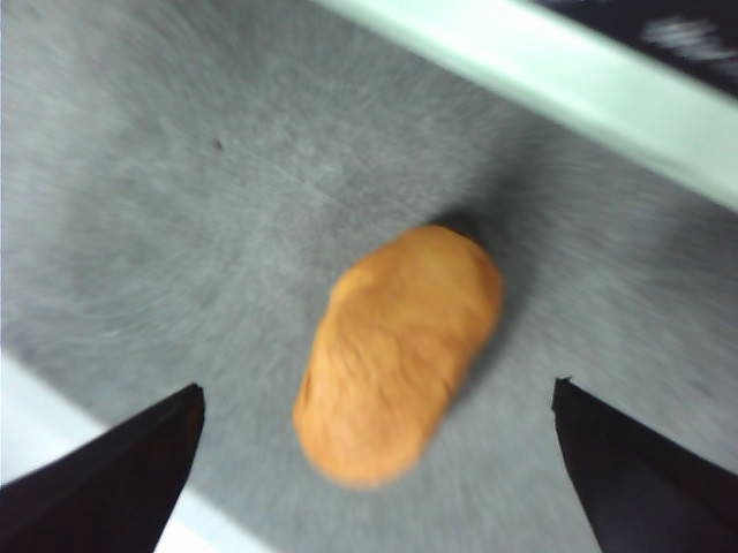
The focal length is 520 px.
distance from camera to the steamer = Not visible.
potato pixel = x=398, y=351
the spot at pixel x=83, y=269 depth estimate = 238 mm.
